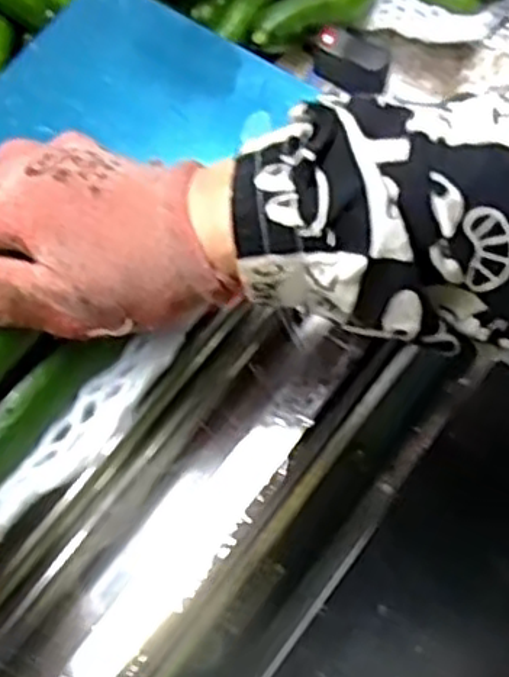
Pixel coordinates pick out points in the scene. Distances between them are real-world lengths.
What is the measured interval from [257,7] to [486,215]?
14.54 inches

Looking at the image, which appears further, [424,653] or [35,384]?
[424,653]

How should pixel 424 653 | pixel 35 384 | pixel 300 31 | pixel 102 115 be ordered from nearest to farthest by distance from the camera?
pixel 35 384 < pixel 424 653 < pixel 102 115 < pixel 300 31

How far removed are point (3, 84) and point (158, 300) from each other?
0.687 feet

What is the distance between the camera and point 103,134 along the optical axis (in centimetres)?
44.8

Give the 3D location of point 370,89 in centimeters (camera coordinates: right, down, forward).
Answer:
(7.9, -17.3, 61.0)

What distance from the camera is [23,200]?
0.318 meters

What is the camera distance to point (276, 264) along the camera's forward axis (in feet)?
1.028

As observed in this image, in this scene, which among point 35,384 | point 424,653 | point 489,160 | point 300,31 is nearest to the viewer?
point 489,160

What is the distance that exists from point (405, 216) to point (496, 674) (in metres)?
0.217

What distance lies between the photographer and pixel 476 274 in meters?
0.310

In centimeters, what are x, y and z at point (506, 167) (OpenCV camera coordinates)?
(8.4, -5.7, 29.6)

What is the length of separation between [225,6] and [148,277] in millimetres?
377

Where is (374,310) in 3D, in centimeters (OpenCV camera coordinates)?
(4.4, -0.9, 31.5)

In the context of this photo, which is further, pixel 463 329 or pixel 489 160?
pixel 463 329

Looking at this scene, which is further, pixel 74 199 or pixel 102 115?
pixel 102 115

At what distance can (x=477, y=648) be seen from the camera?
380 mm

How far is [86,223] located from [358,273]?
0.104 metres

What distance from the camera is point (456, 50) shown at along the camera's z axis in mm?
679

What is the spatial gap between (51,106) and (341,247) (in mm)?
226

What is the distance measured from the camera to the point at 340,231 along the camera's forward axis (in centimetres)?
30.2

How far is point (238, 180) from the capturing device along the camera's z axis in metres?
0.314

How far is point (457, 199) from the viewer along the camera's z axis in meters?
0.296
